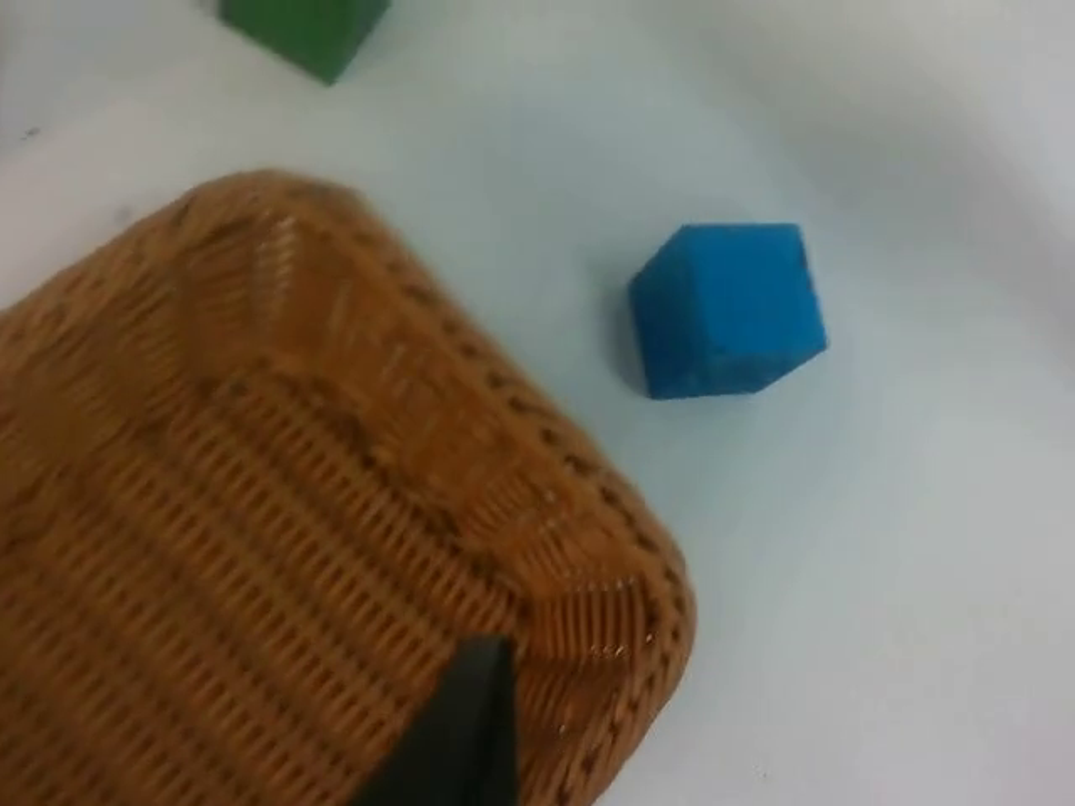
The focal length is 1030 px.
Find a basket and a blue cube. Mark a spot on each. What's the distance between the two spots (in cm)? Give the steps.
Basket: pixel (281, 482), depth ≈ 32.6 cm
Blue cube: pixel (726, 309), depth ≈ 35.3 cm
Difference across the image ≈ 15.6 cm
Depth difference = 35.3 − 32.6 = 2.7 cm
Total distance = √(difference across the image² + depth difference²) = √(15.6² + 2.7²) = 15.8 cm
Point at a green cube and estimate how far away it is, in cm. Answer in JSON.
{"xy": [319, 34], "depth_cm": 37.2}
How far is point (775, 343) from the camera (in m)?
0.354
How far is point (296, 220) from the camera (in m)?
0.297
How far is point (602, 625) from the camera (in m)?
0.309
